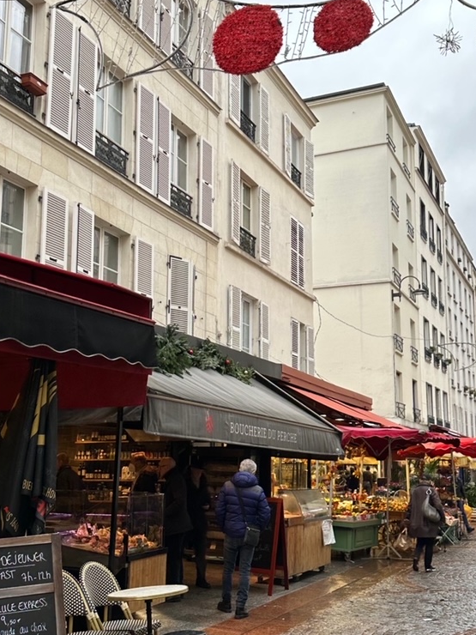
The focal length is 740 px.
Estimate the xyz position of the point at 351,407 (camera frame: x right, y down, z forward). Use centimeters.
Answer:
(303, 240, 1979)

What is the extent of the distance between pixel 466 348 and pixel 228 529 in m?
40.1

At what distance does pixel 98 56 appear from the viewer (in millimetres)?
11239

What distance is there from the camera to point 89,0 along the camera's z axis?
11.0 m

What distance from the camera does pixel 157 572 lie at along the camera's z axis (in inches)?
342

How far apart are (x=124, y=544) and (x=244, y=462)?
1.72 meters

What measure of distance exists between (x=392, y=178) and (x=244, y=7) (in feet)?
69.0

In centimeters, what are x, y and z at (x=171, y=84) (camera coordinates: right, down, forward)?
(-120, -417, 1338)

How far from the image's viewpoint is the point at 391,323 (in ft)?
86.1

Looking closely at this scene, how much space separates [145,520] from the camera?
28.4ft

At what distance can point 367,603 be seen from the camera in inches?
378

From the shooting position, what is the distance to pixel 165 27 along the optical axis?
13195 millimetres

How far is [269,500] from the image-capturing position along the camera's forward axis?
10668mm

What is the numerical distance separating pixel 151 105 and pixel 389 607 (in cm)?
860

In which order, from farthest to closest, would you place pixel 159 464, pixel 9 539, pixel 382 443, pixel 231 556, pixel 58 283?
pixel 382 443 > pixel 159 464 > pixel 231 556 > pixel 58 283 > pixel 9 539

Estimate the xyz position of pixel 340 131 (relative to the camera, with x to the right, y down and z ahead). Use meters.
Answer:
(3.91, -7.04, 28.24)

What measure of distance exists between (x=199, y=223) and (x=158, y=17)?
3.62m

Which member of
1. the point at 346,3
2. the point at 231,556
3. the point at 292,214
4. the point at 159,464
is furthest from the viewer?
the point at 292,214

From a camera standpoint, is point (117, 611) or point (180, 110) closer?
point (117, 611)

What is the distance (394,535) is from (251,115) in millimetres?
9747

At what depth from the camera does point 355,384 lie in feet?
86.6

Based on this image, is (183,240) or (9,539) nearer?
(9,539)

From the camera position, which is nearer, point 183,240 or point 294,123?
point 183,240
